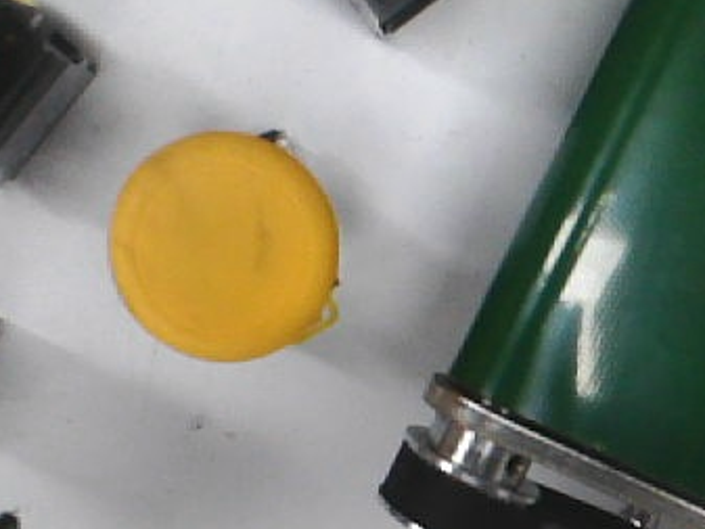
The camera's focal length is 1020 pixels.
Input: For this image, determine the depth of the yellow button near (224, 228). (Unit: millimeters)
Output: ~171 millimeters
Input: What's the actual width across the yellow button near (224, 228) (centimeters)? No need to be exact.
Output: ~4 centimeters
